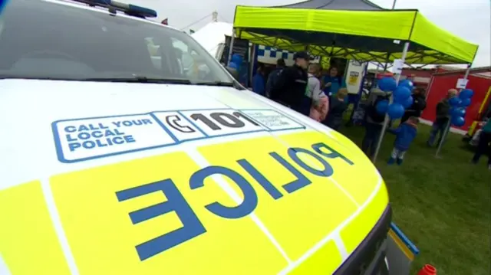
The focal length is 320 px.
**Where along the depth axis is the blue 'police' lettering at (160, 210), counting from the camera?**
The estimated depth of the blue 'police' lettering at (160, 210) from the camera is 85.2 centimetres.

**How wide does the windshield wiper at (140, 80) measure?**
To fit around the windshield wiper at (140, 80), the fingers should spread 2.5 centimetres.

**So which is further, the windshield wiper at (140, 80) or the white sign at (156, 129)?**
Of the windshield wiper at (140, 80) and the white sign at (156, 129), the one with the larger depth is the windshield wiper.

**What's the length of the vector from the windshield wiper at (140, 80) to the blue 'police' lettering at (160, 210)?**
The real-world distance between the windshield wiper at (140, 80) and the blue 'police' lettering at (160, 210) is approximately 80.6 centimetres.

